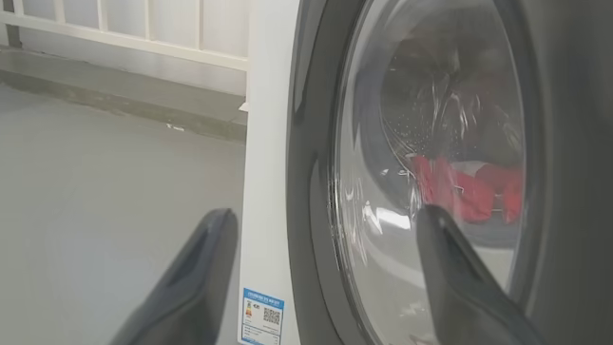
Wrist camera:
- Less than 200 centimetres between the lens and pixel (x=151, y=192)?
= yes
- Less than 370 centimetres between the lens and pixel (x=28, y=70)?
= yes
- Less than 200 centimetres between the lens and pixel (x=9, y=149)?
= yes
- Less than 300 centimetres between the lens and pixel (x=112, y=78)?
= yes
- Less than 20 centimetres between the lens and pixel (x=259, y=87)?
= no
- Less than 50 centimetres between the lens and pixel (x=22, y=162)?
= no
